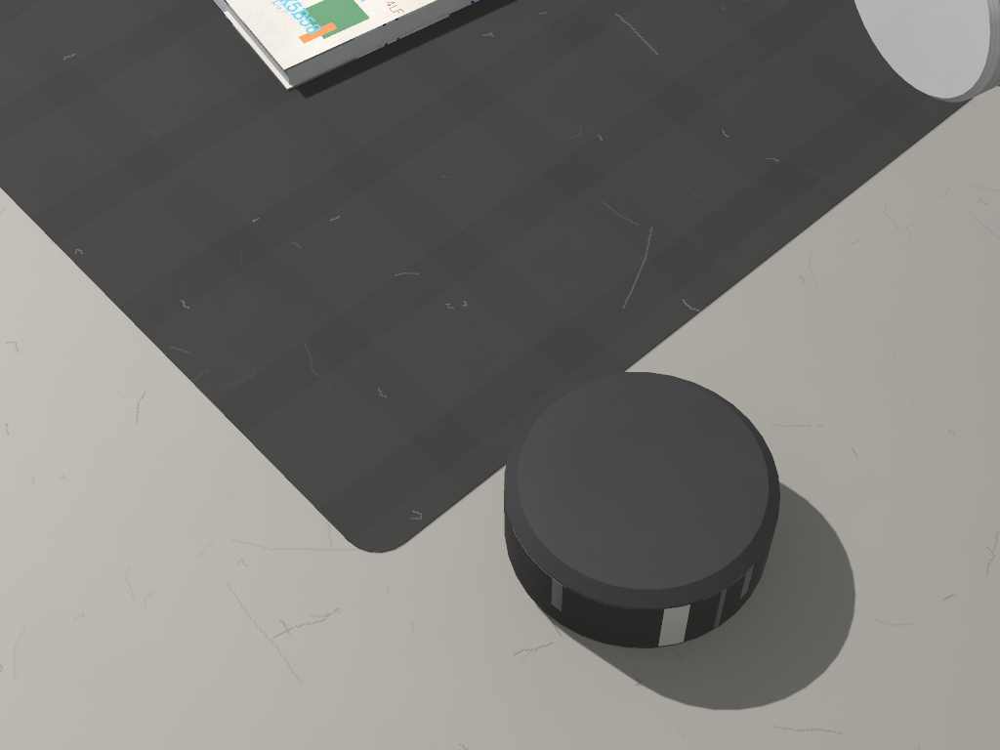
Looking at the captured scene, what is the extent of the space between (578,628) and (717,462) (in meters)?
0.07

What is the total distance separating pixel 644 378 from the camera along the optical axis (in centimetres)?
50.9

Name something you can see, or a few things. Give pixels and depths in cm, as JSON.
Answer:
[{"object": "can", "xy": [640, 509], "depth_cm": 48.1}]

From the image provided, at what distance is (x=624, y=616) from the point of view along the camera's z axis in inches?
18.58

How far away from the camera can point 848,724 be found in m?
0.48

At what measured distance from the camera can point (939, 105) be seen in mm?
625

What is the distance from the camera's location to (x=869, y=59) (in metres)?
0.64

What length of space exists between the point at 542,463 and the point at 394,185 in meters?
0.16

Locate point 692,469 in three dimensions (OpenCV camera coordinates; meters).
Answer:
(0.059, 0.029, 0.489)

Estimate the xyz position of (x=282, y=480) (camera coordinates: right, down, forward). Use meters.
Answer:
(-0.072, 0.035, 0.529)

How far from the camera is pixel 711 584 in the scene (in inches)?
18.44

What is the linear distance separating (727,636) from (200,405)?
0.637 feet

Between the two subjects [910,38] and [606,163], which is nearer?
[910,38]

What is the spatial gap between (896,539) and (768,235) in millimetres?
131

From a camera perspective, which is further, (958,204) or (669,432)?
(958,204)

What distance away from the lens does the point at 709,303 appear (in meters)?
0.57

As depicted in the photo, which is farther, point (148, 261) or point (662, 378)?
point (148, 261)

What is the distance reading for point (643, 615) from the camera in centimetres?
47.0
